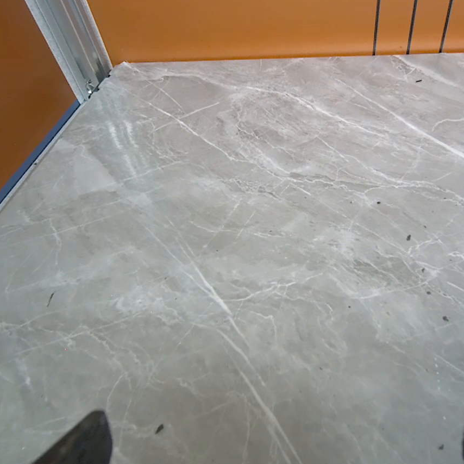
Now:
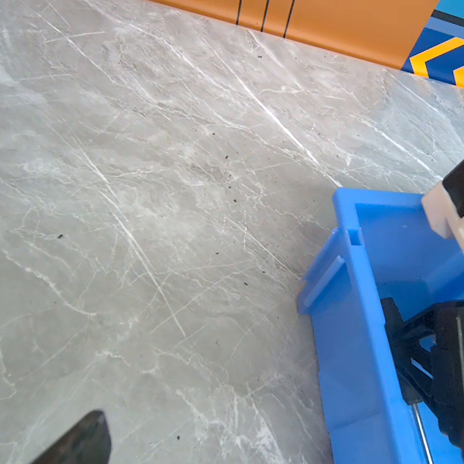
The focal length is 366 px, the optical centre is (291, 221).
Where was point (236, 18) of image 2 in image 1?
[372, 49]
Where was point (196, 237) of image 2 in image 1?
[391, 410]
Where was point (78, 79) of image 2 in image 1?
[190, 164]
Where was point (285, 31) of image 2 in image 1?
[441, 46]
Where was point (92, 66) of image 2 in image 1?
[206, 144]
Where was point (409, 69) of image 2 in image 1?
out of view
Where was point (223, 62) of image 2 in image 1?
[370, 101]
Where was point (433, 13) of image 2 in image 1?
out of view
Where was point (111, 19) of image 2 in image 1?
[226, 87]
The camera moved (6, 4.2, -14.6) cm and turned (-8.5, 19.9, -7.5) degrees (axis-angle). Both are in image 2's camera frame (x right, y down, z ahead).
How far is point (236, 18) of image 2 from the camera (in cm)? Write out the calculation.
Same point in image 1: (372, 49)
Lens distortion: small, but non-square pixels can throw off triangulation
Depth by eye ~ 54.6 cm
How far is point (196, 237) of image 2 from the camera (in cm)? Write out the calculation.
Same point in image 1: (391, 410)
Lens distortion: small, but non-square pixels can throw off triangulation
Depth by eye ~ 32.5 cm
